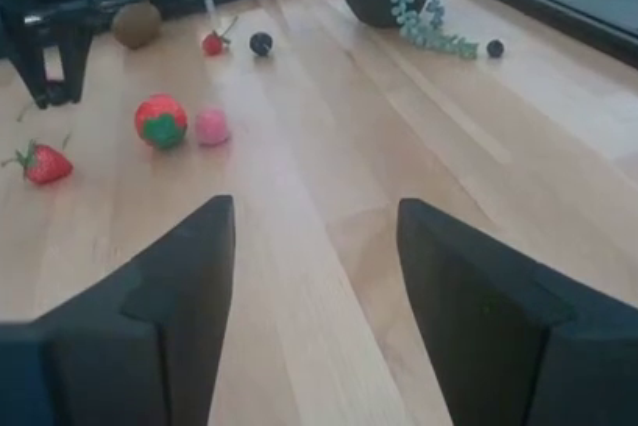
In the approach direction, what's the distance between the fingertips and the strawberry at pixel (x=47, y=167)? 273 millimetres
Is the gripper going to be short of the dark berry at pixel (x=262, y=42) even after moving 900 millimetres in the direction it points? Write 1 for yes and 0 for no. 0
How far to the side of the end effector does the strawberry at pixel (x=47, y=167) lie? 190 millimetres to the left
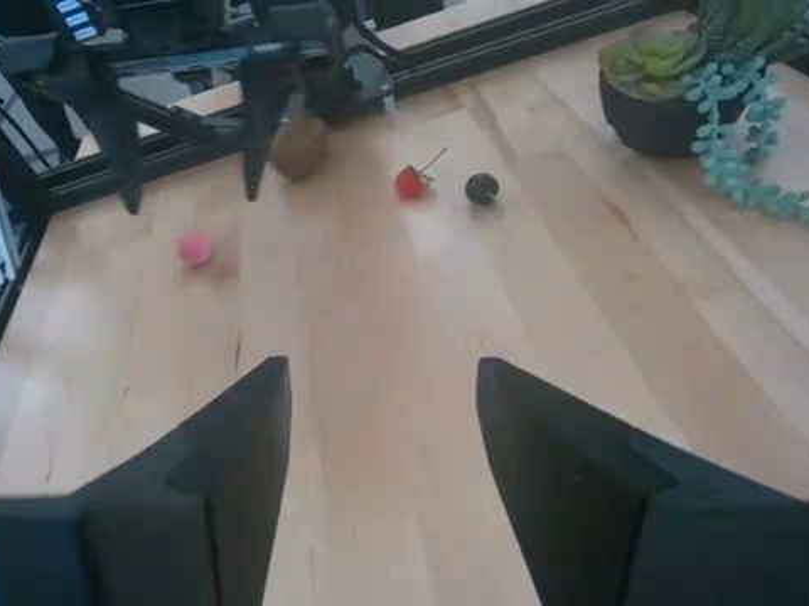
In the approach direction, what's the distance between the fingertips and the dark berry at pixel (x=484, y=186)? 319 millimetres
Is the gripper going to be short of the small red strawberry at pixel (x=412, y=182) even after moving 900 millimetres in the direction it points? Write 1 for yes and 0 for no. 0
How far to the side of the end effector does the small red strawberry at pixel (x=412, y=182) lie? 55 millimetres to the right
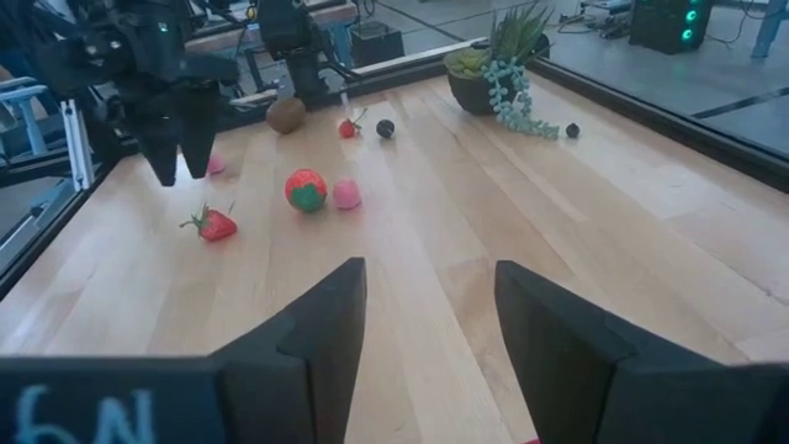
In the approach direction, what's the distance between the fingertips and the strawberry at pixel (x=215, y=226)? 277 millimetres
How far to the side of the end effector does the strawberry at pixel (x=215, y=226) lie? 190 millimetres to the left
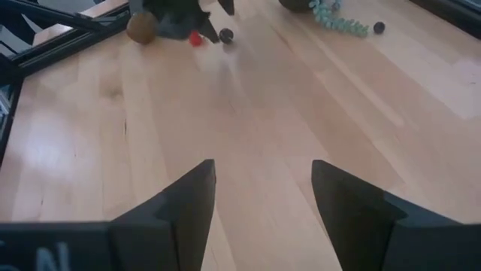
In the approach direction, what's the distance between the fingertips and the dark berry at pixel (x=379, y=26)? 274 millimetres
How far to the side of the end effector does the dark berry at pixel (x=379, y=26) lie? 185 millimetres to the right
